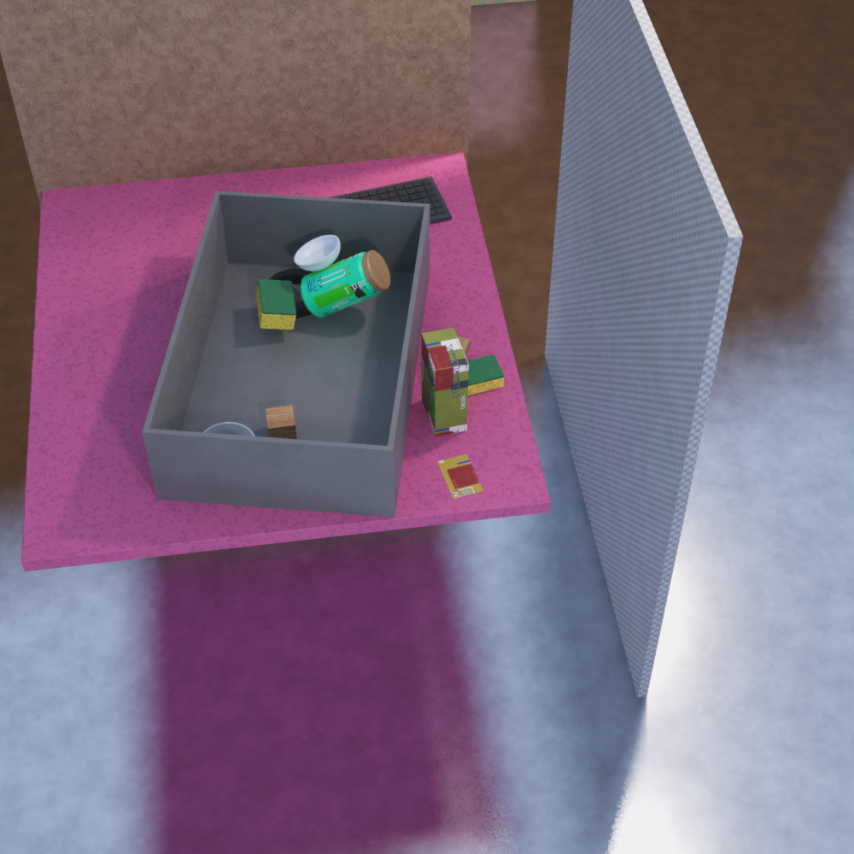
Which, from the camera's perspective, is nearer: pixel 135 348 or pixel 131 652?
pixel 135 348

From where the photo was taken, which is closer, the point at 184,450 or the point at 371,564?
the point at 184,450

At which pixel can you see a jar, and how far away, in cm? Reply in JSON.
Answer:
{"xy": [345, 283], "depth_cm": 261.7}

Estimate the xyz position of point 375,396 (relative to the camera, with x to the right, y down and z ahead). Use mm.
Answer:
(-92, -54, 2588)

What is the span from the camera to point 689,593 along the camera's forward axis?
3.104m

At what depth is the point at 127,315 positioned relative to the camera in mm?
2732

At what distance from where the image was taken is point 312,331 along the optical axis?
269.7 cm

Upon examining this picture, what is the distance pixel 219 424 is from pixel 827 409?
1.615 m

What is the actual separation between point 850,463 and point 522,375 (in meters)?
0.791

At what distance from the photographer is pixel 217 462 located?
7.707ft

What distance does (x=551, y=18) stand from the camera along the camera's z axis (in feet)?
14.916

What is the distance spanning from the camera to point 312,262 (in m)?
2.688

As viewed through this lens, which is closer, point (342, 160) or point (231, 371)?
point (231, 371)

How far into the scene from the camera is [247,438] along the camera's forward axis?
2.302 metres

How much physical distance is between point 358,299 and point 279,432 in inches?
12.19

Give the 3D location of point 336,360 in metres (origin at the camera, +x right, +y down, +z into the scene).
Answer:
(-0.165, -0.120, 2.647)

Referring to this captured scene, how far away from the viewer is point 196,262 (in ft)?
8.452

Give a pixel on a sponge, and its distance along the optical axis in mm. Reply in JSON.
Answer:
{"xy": [484, 374], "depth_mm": 2585}

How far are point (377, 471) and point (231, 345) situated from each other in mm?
498
